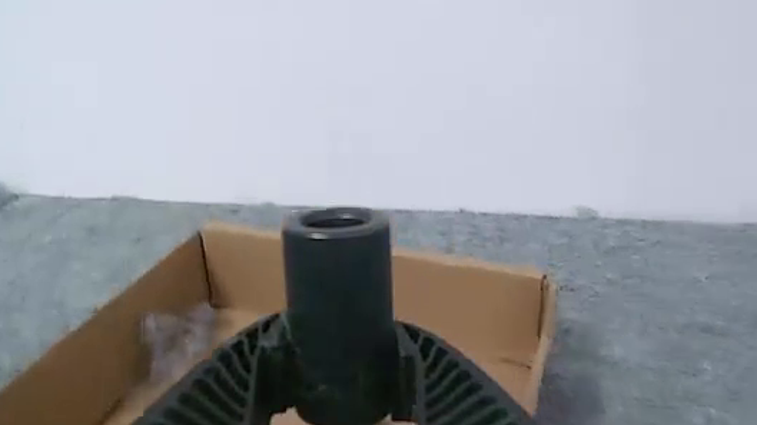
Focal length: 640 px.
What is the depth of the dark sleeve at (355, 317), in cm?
11.2
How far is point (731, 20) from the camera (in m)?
0.303
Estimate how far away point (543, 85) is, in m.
0.338
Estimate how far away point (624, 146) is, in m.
0.342
